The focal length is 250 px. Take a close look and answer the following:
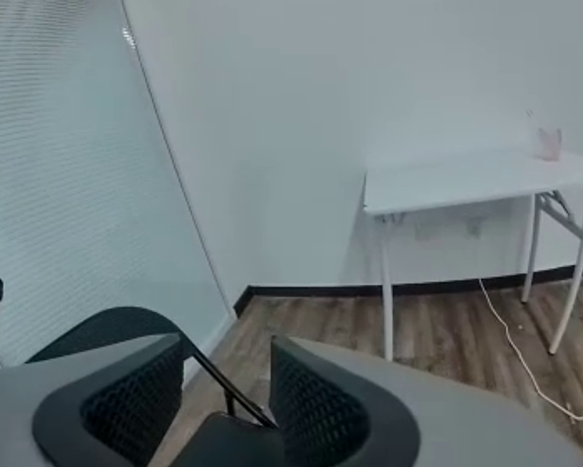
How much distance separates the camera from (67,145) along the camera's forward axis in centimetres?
61.2

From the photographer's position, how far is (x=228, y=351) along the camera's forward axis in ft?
4.088

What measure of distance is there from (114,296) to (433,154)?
4.658ft

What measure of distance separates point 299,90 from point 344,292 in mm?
1098

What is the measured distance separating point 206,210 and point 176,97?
644 millimetres

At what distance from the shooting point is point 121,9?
764 millimetres

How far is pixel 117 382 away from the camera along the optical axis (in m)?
0.060

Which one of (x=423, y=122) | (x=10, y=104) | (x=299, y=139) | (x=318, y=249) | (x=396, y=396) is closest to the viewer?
(x=396, y=396)

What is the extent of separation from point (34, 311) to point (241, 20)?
1.461 m

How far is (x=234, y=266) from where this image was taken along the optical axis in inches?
60.18

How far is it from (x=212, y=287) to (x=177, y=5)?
1582 millimetres

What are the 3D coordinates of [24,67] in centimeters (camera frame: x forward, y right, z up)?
(42.0, -84.1, 55.4)

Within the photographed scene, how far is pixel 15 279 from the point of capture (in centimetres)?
45.5

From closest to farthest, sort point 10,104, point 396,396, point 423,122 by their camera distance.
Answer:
point 396,396, point 10,104, point 423,122

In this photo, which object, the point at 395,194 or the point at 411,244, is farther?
the point at 411,244

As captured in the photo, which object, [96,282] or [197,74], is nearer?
[96,282]

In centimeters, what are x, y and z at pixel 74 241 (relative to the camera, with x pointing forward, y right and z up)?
(64.3, -72.0, -3.5)

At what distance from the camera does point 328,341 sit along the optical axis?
1210 millimetres

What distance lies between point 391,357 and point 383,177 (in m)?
0.743

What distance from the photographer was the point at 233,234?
58.75 inches

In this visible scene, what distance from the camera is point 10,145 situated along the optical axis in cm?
42.3

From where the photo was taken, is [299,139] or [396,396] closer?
[396,396]

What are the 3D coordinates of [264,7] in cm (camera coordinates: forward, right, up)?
(89.4, -6.7, 102.4)
